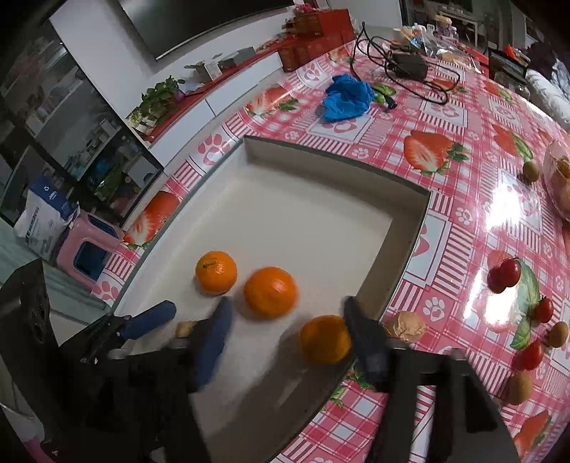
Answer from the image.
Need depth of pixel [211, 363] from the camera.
Pixel [211, 363] sits about 8.0 cm away.
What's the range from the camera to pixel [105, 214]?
102.5 cm from the camera.
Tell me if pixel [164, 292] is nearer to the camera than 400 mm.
yes
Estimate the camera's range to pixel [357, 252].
16.7 cm, roughly.
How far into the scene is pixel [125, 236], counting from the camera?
That's 21.2 cm.
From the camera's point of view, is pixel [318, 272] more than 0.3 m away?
no
